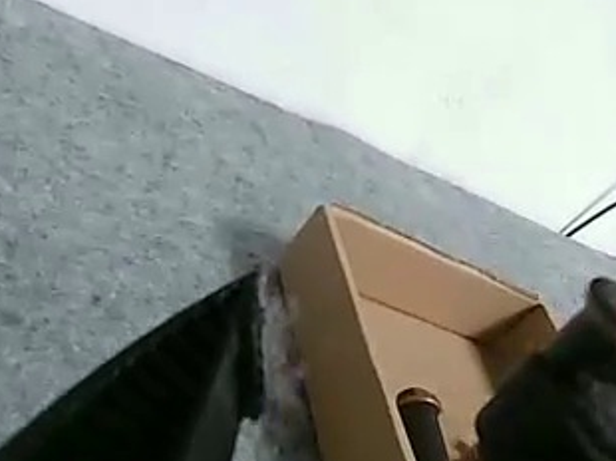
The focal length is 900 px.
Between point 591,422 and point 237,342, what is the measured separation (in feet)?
0.19

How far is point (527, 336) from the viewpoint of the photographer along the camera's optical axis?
1.577 feet

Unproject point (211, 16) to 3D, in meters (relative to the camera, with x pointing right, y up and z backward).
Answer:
(-0.055, 0.123, -0.507)

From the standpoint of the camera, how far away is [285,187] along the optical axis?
19.22 inches

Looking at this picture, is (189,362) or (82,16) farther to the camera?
(82,16)

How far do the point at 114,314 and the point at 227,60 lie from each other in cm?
24.4

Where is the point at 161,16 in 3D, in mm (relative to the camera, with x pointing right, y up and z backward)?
(-82, 120, -497)

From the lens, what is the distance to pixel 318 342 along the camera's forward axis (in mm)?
371

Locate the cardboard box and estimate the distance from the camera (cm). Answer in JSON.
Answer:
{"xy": [354, 316], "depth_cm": 35.5}

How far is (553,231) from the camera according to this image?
0.73 meters

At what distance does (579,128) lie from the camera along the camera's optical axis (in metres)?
0.67

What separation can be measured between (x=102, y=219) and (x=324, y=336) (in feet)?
0.34

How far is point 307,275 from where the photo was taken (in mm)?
397

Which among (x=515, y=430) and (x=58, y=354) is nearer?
(x=515, y=430)

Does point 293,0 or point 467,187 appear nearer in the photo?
point 293,0

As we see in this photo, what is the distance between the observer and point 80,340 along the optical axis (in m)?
0.31

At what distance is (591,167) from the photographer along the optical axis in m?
0.71

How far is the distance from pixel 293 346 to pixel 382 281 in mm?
80
